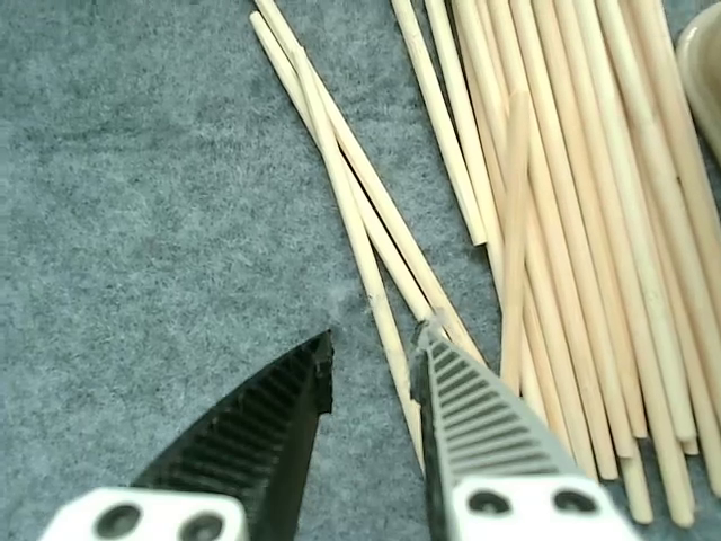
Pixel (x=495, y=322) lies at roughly 15.9 cm from the camera.
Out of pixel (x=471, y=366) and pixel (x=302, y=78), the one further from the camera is pixel (x=302, y=78).
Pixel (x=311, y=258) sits 16.8 cm from the camera.
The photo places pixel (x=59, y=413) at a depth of 18.1 cm.
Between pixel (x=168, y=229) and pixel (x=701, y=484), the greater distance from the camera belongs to pixel (x=168, y=229).
